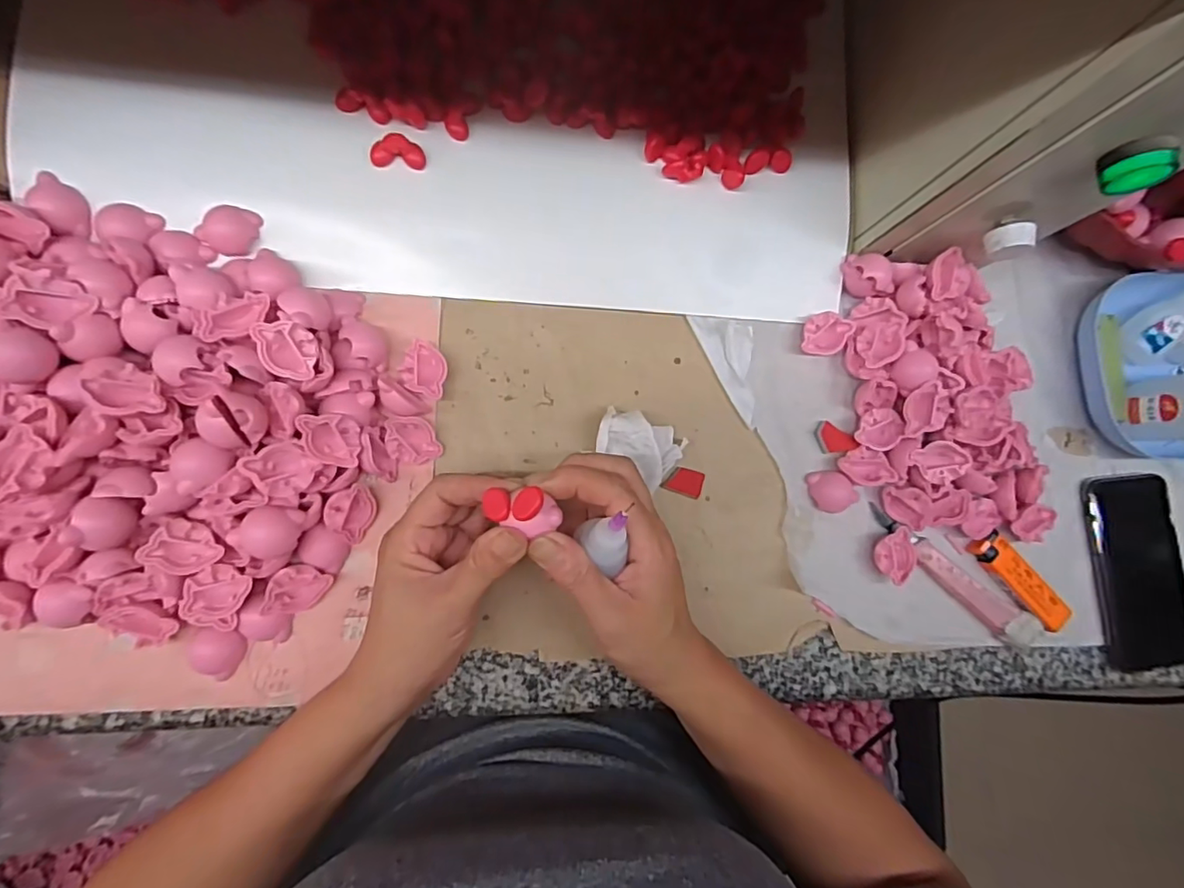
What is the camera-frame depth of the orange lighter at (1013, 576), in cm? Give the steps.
Edges: (975, 540), (1062, 628)
True span parallel to the image plane: about 8.7 cm
Span in pixels = sqrt((1062 - 975)^2 + (628 - 540)^2) = 124 px
Focal length: about 550 px
Depth = focal length * true span / span in pixels = 550 * 8.7 / 124 = 38.6 cm
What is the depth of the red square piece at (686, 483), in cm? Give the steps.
Edges: (664, 480), (701, 492)
True span parallel to the image plane: about 2.6 cm
Span in pixels = sqrt((701 - 664)^2 + (492 - 480)^2) = 39 px
Depth = focal length * true span / span in pixels = 550 * 2.6 / 39 = 36.7 cm
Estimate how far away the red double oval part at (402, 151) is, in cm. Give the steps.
Edges: (369, 150), (426, 155)
True span parallel to the image plane: about 3.5 cm
Span in pixels = sqrt((426 - 369)^2 + (155 - 150)^2) = 57 px
Depth = focal length * true span / span in pixels = 550 * 3.5 / 57 = 33.8 cm
